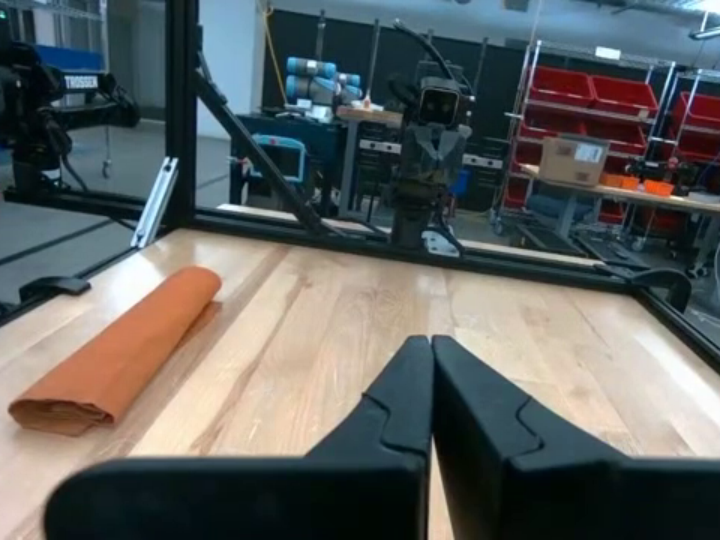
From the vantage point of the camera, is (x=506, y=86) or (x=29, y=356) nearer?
(x=29, y=356)

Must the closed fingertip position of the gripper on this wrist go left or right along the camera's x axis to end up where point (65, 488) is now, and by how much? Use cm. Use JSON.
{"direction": "left", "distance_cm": 3.8}

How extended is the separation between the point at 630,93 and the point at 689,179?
32.04 inches

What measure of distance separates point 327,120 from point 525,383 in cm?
210.1

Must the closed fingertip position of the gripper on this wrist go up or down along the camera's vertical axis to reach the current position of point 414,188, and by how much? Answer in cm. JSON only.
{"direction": "up", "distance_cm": 13.9}

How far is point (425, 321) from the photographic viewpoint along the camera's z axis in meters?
0.565

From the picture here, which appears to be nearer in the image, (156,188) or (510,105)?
(156,188)

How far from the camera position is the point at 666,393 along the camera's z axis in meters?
0.477

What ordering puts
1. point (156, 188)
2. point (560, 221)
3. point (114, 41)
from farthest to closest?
point (114, 41)
point (560, 221)
point (156, 188)

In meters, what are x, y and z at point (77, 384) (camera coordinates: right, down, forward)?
(-0.196, 0.080, 0.348)

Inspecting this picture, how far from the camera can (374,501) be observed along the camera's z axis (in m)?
0.036

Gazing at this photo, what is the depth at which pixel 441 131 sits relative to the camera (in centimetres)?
58.1

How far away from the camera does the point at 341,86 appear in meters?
2.479

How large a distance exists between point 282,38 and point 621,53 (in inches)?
100.60

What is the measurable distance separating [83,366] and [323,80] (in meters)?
2.303

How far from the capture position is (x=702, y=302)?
3.111m

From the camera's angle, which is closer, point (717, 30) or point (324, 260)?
point (324, 260)

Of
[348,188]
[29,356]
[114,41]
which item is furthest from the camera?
[114,41]

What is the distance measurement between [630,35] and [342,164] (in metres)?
2.850

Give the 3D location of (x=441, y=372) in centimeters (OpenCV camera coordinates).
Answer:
(1.5, 1.9, 8.8)

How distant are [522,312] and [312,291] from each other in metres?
0.273

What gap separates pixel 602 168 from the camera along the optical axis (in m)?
2.644

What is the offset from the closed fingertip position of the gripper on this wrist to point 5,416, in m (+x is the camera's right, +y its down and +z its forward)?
(-0.257, 0.081, 0.234)

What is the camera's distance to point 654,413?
0.439m

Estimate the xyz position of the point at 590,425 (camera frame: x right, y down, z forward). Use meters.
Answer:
(0.199, 0.134, 0.411)

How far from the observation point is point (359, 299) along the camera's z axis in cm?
60.4

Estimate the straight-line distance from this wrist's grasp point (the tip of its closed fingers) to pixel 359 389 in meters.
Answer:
0.327
